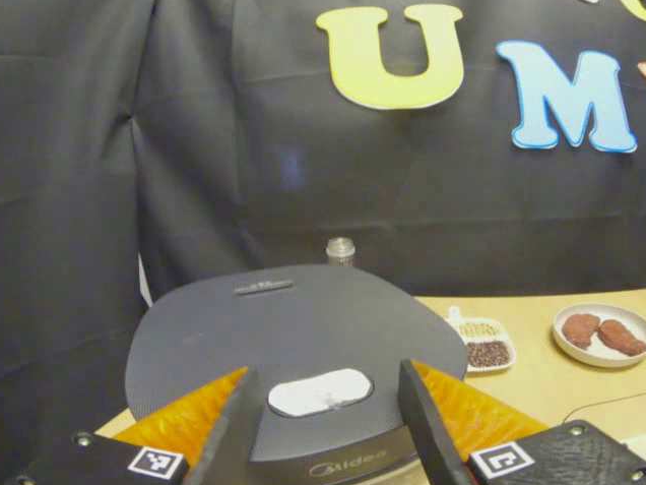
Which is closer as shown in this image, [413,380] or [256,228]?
[413,380]

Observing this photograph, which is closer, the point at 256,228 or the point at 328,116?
the point at 328,116

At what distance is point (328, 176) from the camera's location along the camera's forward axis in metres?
0.701

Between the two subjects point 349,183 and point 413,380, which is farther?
point 349,183

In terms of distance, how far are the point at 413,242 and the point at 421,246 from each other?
19 millimetres

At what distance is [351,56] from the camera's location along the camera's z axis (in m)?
0.617

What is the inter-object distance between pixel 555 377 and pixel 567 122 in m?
0.599

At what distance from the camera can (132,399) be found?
0.465 feet

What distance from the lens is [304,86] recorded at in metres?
0.663

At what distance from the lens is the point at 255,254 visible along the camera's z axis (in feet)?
2.621

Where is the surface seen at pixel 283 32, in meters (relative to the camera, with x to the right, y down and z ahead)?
(-0.100, -0.584, 0.638)

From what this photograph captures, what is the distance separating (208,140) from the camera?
75.4 centimetres

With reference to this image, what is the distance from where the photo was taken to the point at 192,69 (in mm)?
708

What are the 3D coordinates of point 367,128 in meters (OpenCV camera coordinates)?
(0.094, -0.276, 0.652)

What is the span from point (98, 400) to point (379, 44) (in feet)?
3.998

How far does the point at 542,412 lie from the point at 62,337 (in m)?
0.930

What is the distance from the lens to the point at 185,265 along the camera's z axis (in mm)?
871
